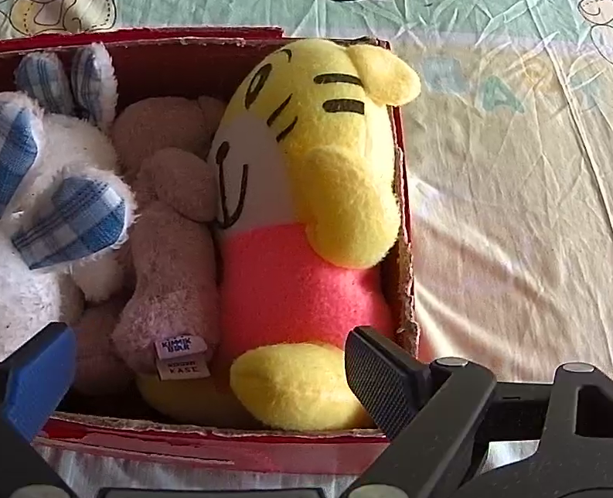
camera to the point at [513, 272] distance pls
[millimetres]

353 mm

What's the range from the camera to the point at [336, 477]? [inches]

11.6 in

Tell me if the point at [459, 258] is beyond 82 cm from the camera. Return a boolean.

false

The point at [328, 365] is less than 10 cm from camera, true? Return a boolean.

false

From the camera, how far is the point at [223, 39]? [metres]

0.267 m

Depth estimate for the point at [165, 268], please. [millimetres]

224 mm

